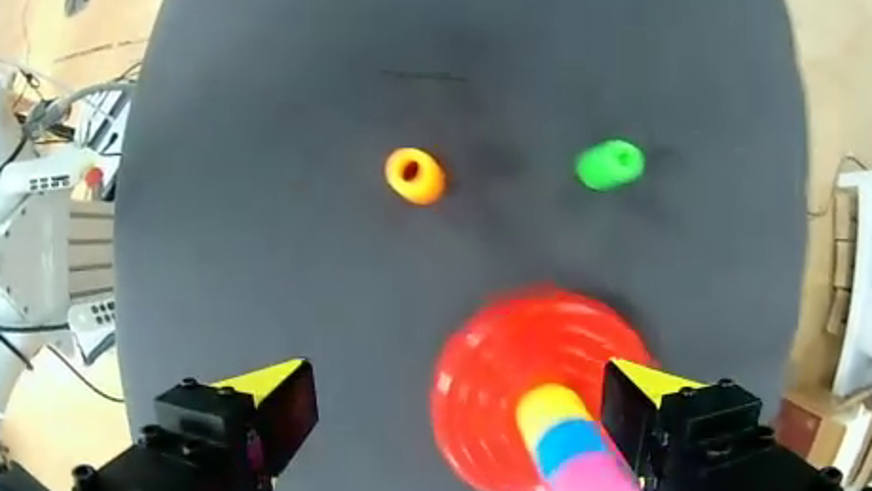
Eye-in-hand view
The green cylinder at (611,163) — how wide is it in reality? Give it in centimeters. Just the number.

2.9

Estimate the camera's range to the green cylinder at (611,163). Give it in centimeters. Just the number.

24.0

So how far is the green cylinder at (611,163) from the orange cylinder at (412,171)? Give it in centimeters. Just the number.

12.4

